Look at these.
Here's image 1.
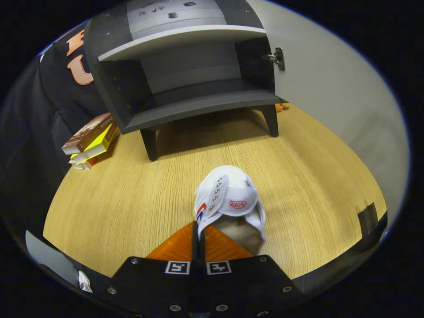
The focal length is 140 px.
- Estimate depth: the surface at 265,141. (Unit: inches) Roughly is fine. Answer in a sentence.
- The estimated depth of the surface at 265,141 from the camera is 13 inches.
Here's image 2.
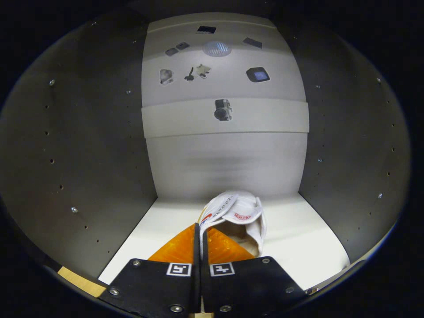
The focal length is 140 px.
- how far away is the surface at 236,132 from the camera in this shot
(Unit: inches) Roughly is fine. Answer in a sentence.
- The range from the camera to the surface at 236,132 is 11 inches.
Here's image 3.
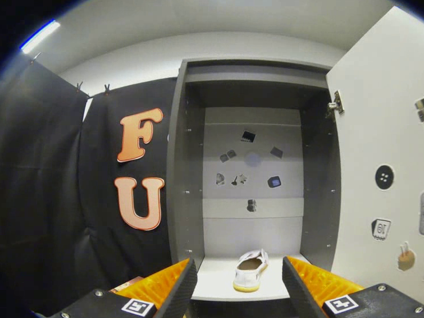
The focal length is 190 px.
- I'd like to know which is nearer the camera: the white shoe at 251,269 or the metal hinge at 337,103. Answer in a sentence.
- Out of the white shoe at 251,269 and the metal hinge at 337,103, closest to the camera is the metal hinge.
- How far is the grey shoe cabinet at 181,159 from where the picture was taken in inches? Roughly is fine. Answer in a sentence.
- The camera is separated from the grey shoe cabinet at 181,159 by 16 inches.
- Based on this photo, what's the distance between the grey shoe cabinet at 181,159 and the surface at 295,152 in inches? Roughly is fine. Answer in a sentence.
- The grey shoe cabinet at 181,159 and the surface at 295,152 are 17 inches apart.
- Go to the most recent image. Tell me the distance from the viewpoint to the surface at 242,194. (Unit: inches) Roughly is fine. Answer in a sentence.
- The distance from the camera to the surface at 242,194 is 24 inches.
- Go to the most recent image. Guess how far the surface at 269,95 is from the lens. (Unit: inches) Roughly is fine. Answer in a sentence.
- The surface at 269,95 has a depth from the camera of 19 inches.
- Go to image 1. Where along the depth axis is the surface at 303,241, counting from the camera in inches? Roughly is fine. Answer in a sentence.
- From the lens, the surface at 303,241 is about 6 inches away.
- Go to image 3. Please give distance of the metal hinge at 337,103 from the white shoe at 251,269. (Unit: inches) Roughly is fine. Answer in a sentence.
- The 3D distance between the metal hinge at 337,103 and the white shoe at 251,269 comes to 19 inches.
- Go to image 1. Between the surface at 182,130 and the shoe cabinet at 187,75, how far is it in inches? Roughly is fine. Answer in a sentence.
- The distance of the shoe cabinet at 187,75 from the surface at 182,130 is about 9 inches.
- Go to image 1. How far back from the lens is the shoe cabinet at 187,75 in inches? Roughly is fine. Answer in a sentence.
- The distance from the camera to the shoe cabinet at 187,75 is 17 inches.
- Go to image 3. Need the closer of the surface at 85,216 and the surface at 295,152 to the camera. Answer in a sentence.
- From the camera's viewpoint, the closer of the surface at 85,216 and the surface at 295,152 is the surface at 295,152.
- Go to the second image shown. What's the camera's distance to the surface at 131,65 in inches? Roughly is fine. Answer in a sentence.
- The camera is separated from the surface at 131,65 by 8 inches.
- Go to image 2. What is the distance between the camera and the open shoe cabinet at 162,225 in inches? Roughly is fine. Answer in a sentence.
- Looking through the camera, the open shoe cabinet at 162,225 is about 9 inches away.
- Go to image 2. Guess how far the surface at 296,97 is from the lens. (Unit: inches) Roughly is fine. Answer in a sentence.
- The surface at 296,97 appears at a camera distance of 10 inches.
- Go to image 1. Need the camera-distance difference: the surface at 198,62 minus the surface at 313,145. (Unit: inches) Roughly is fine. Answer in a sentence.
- The distance from the camera to the surface at 198,62 exceeds that to the surface at 313,145 by 4 inches.
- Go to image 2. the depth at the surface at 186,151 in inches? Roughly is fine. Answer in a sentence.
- The camera sees the surface at 186,151 at a depth of 12 inches.
